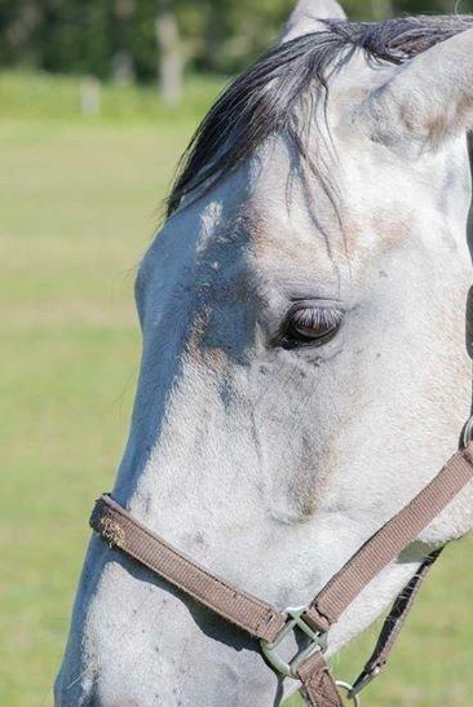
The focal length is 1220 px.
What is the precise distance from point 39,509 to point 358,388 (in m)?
6.40

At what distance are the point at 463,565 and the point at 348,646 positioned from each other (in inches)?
198

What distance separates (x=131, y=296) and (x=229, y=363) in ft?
45.3

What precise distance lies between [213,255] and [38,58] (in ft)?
189

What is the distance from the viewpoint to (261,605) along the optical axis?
83.2 inches

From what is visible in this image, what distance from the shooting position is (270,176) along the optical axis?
2.19m

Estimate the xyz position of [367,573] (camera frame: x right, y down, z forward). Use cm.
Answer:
(24, 40, 220)

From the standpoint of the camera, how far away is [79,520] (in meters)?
8.06

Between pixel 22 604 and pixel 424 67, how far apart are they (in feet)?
16.9

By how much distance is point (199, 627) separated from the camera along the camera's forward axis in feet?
6.92

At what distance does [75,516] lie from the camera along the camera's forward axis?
815cm

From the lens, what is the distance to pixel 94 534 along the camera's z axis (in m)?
2.16

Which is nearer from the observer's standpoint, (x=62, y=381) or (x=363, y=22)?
(x=363, y=22)

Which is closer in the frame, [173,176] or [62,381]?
[173,176]

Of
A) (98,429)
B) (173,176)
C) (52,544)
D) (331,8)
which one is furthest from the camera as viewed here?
(98,429)

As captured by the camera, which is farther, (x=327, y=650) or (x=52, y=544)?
(x=52, y=544)

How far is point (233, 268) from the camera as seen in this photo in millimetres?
2145

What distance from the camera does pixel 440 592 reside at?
22.3 ft

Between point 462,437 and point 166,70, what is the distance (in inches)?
2021

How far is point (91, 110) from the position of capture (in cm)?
4164

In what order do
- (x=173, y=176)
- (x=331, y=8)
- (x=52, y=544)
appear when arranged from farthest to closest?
(x=52, y=544) > (x=331, y=8) > (x=173, y=176)

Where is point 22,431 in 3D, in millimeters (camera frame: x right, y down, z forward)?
(-1791, 651, 10254)

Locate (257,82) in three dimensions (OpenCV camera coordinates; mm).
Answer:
(40, -503, 2272)
